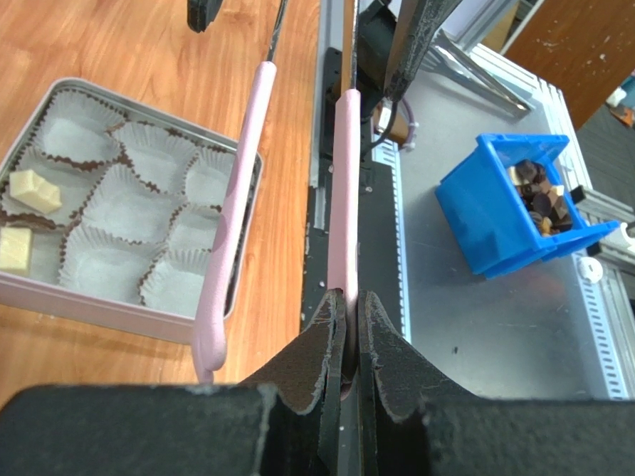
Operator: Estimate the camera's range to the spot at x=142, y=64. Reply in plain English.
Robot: The estimated depth of the spot at x=142, y=64 from the camera is 50.8 centimetres.
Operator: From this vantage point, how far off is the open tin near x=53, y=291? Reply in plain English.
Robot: Looking through the camera, the open tin near x=53, y=291 is about 32.3 centimetres away.
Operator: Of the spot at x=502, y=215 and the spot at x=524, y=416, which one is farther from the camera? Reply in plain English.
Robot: Depth comparison of the spot at x=524, y=416 and the spot at x=502, y=215: the farther is the spot at x=502, y=215.
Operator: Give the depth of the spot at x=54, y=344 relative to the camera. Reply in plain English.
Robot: Looking through the camera, the spot at x=54, y=344 is about 35.4 centimetres away.
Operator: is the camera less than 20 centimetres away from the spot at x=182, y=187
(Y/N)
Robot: N.
